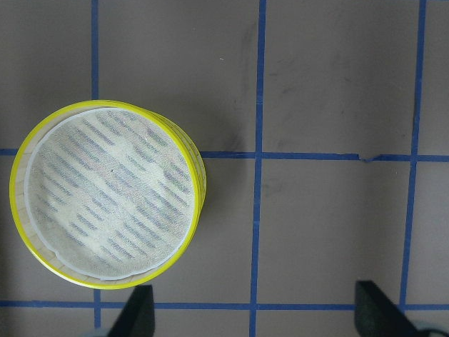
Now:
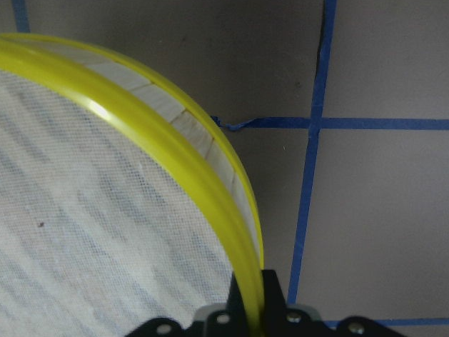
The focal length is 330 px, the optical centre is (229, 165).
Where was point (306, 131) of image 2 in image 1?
[409, 162]
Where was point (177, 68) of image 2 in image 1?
[337, 127]
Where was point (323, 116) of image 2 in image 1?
[418, 154]
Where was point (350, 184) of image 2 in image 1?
[437, 197]
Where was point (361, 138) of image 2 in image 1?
[441, 167]
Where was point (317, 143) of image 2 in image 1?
[415, 170]
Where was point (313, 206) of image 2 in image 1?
[415, 212]
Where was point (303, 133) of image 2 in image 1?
[407, 164]
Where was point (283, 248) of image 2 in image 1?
[396, 242]
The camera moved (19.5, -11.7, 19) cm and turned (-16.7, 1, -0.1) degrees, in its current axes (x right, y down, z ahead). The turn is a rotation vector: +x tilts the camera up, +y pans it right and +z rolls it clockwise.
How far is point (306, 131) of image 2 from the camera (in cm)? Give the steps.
Match in image 1: (409, 162)
Lens distortion: small
Corrected for the turn = (409, 162) rotated by (16.7, -1, 0.1) degrees = (410, 64)
Parallax in x = 410 - 306 = 104 px
Pixels from centre = 410 - 229 = 181 px
Depth = (focal length * move right - pixels from centre * move ahead) / parallax = (330 * 19.5 - 181 * 19) / 104 = (6435 - 3439) / 104 = 2996 / 104 = 28.8 cm
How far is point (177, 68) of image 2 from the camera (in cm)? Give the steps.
Match in image 1: (337, 127)
Lens distortion: small
Corrected for the turn = (337, 127) rotated by (16.7, -1, 0.1) degrees = (339, 24)
Parallax in x = 339 - 177 = 162 px
Pixels from centre = 339 - 229 = 110 px
Depth = (focal length * move right - pixels from centre * move ahead) / parallax = (330 * 19.5 - 110 * 19) / 162 = (6435 - 2090) / 162 = 4345 / 162 = 26.8 cm
